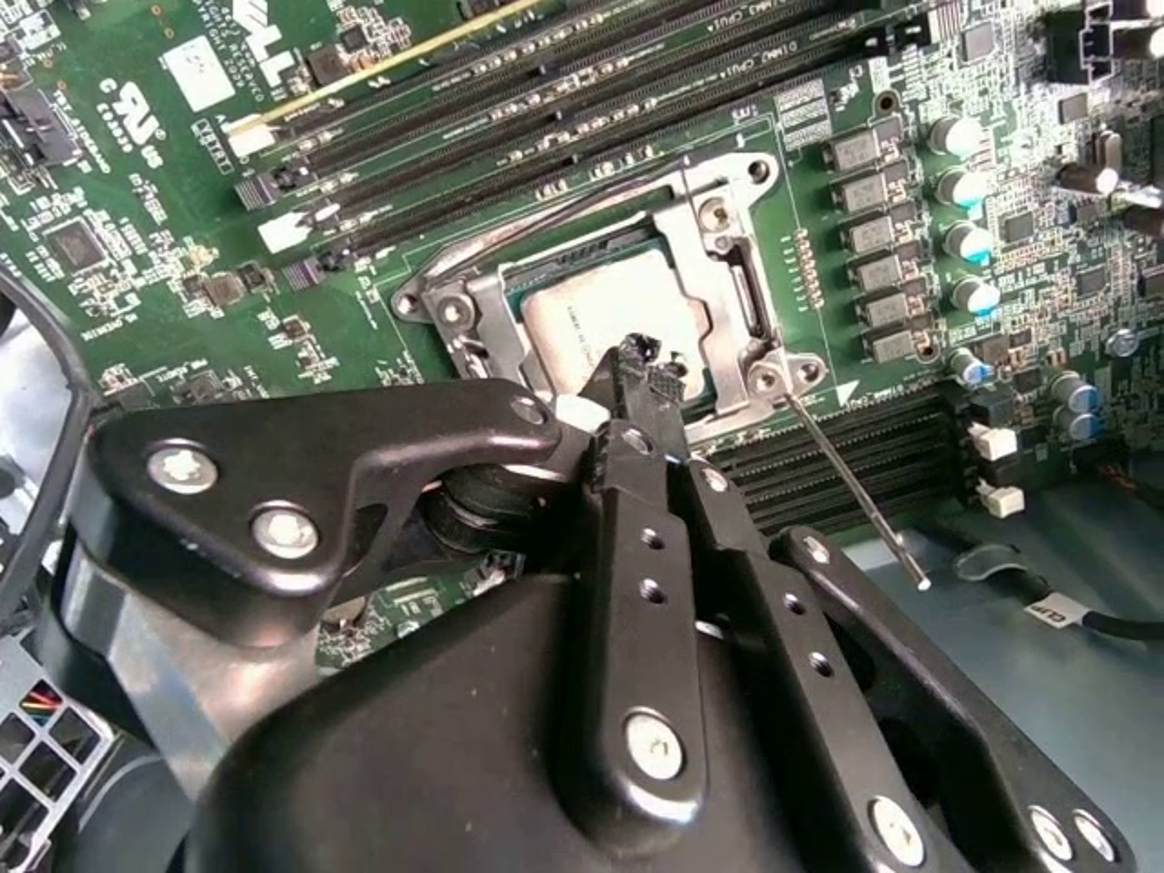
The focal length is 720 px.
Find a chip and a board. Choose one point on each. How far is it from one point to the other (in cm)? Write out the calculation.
Chip: at (601, 315), depth ≈ 18.3 cm
Board: at (148, 110), depth ≈ 16.8 cm
Difference in the image plane ≈ 11.7 cm
Depth difference = 18.3 − 16.8 = 1.5 cm
Distance = √(difference in the image plane² + depth difference²) = √(11.7² + 1.5²) = 11.8 cm
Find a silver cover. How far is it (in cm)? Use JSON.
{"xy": [737, 293], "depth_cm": 18.1}
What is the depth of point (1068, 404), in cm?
19.3
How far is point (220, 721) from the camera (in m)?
0.063
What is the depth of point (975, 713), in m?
0.094
